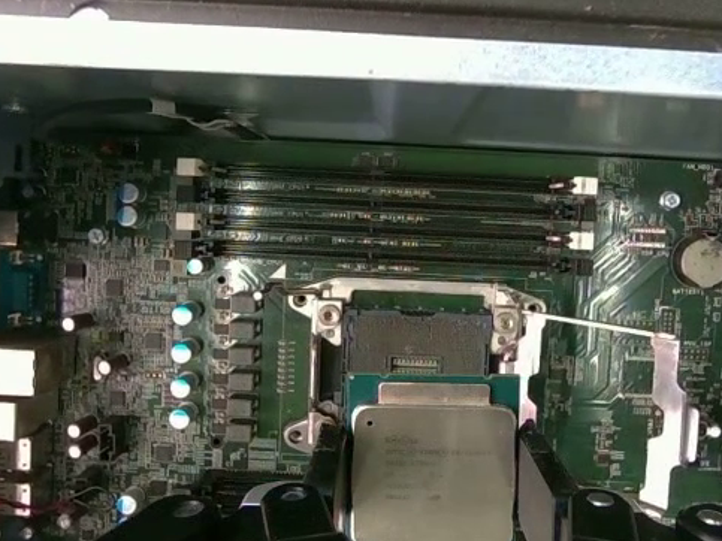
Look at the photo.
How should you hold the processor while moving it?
Grip it gently by its edges and keep the contacts on its underside from touching anything.
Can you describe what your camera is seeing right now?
My gripper is holding a processor with a silver metal lid over a green circuit board, near a socket with a metal frame and a bank of long black memory slots.
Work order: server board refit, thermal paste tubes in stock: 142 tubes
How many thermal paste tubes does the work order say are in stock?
142 tubes
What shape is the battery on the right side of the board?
It is round and flat, like a coin.
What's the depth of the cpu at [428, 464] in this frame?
152mm
